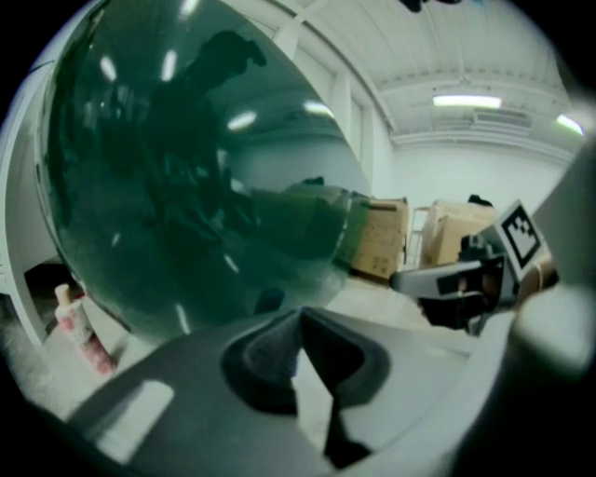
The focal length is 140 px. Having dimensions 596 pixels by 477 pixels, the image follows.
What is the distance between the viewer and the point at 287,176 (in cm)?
19.3

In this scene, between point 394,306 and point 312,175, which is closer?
point 312,175

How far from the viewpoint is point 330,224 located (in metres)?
0.34

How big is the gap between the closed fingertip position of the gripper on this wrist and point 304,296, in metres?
0.28

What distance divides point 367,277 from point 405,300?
0.26 metres

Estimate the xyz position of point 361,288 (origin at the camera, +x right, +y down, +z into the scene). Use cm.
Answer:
(35.2, 28.4, 72.6)

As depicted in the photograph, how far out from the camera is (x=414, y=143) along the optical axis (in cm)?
230.5

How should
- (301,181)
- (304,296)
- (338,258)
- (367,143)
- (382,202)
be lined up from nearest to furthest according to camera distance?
(301,181) → (304,296) → (338,258) → (382,202) → (367,143)

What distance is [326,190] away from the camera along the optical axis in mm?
281

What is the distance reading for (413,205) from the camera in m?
2.47

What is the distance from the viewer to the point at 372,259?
77.8cm

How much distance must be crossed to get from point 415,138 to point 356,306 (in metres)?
3.67

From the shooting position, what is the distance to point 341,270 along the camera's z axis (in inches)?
21.93

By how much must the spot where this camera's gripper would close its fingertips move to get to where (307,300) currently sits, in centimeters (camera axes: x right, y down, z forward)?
(1.7, 13.0, 28.2)

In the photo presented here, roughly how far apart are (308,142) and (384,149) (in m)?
2.88

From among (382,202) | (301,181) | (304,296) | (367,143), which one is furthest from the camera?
(367,143)

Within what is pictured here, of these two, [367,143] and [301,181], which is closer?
[301,181]

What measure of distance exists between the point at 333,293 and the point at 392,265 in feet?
1.32

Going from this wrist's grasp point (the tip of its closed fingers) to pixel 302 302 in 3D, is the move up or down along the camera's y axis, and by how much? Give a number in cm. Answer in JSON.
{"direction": "down", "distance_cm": 12.5}

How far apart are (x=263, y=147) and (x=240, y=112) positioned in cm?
4.8

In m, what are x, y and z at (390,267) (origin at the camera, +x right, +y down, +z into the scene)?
(0.519, 0.170, 0.707)

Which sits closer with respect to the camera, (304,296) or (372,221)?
(304,296)

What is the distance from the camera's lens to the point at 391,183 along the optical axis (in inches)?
102.98

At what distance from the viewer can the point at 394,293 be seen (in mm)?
676

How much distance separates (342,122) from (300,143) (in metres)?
1.67

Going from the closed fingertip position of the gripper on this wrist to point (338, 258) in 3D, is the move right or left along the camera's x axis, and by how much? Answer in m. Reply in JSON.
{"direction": "right", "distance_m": 0.129}

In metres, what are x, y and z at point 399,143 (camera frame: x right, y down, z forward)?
(2.354, -2.221, 2.525)
